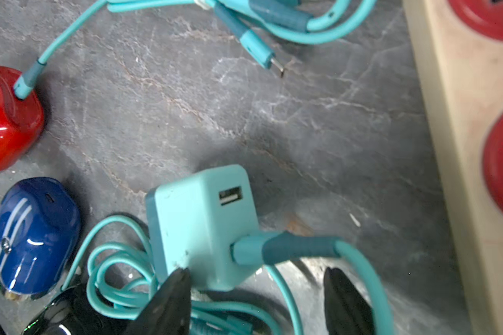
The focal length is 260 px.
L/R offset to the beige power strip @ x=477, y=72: right: 5.3 cm
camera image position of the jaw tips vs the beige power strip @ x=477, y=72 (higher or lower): lower
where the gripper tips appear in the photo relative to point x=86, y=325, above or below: above
